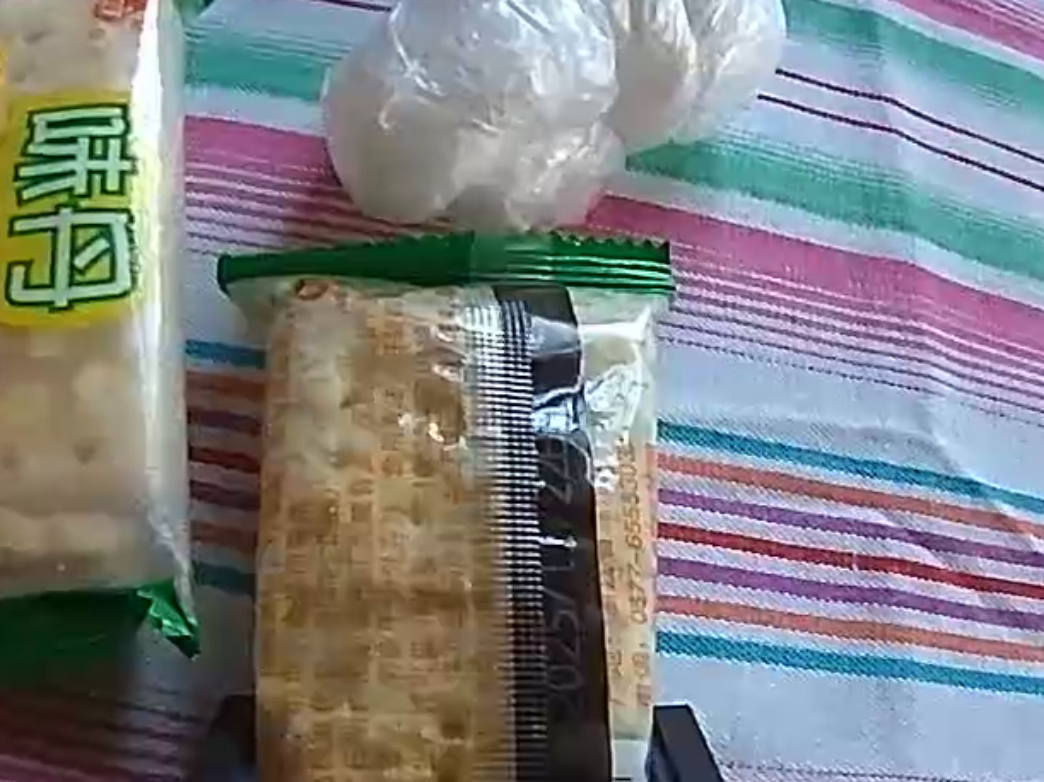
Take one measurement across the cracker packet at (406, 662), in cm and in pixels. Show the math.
Physical size ≈ 4.2 cm
Edges: (255, 667), (653, 656)
Apparent size = √((653 - 255)² + (667 - 656)²) = 398 px
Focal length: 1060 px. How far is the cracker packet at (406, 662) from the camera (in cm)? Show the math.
Distance from the camera = focal length × physical size / apparent size = 1060 × 4.2 / 398 = 11.2 cm
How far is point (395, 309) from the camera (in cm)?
12.2
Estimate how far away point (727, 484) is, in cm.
14.4
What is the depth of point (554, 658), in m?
0.109
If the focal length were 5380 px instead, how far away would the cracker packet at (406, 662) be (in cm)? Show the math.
Distance from the camera = focal length × physical size / apparent size = 5380 × 4.2 / 398 = 56.8 cm
